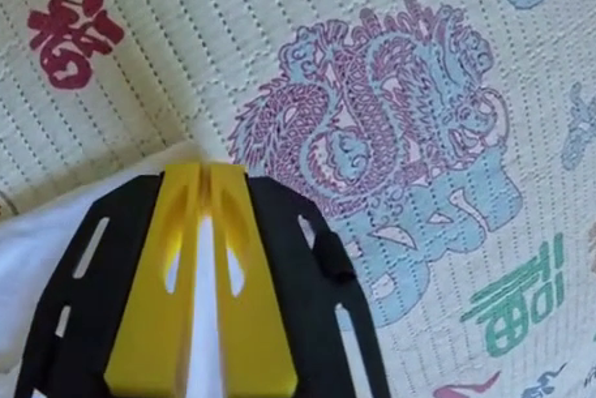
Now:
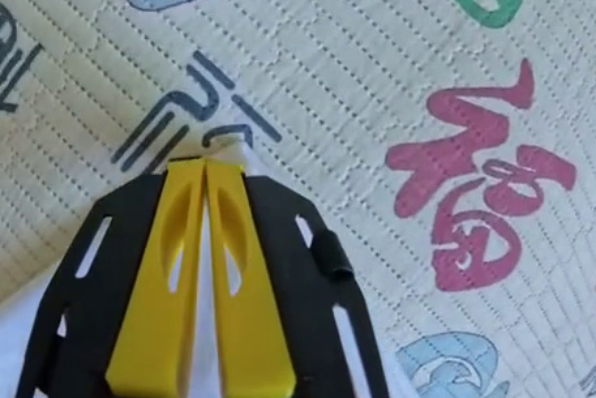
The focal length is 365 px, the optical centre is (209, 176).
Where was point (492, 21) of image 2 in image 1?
[497, 354]
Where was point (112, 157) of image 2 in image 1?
out of view
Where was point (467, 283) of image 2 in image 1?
out of view
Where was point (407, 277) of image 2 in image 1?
out of view
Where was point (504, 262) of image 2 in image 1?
out of view
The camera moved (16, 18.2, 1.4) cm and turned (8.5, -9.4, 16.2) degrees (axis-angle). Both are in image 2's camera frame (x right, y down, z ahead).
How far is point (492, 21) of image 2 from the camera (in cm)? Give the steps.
Same point in image 1: (497, 354)
Lens distortion: too large to triangulate
Depth by eye ≈ 15.0 cm
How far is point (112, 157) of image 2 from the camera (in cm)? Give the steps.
Same point in image 1: out of view, so can't triangulate
Depth by eye ≈ 18.1 cm
